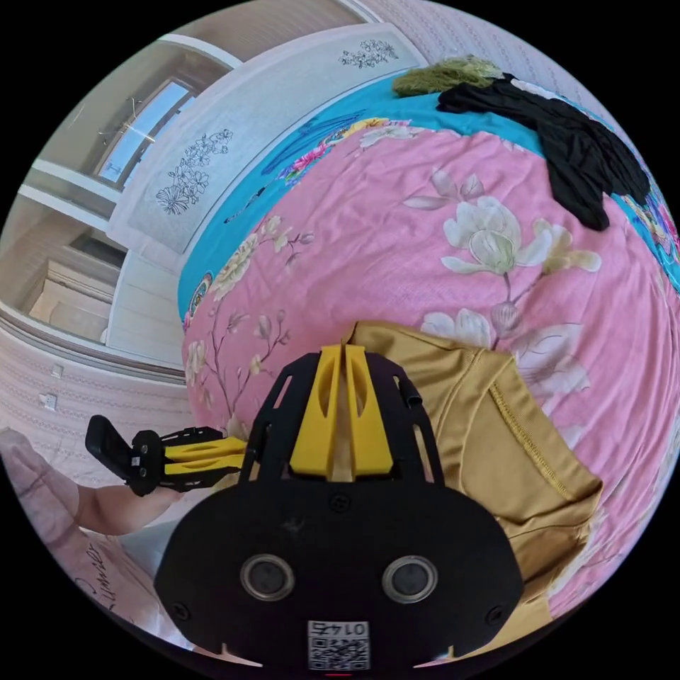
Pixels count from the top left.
So how far away from us is pixel column 182, row 248 in this picture?
A. 29.0 centimeters
B. 129.8 centimeters
C. 61.4 centimeters
C
What's the distance to pixel column 295, row 413 from the camera position?
A. 68.6 centimeters
B. 15.9 centimeters
C. 33.0 centimeters
D. 7.6 centimeters
D
Compute the depth of pixel column 501, row 277 in camera coordinates.
A. 12.6 centimeters
B. 5.8 centimeters
A
I'd like the distance from the camera to pixel column 295, row 208.
A. 30.4 centimeters
B. 14.7 centimeters
A
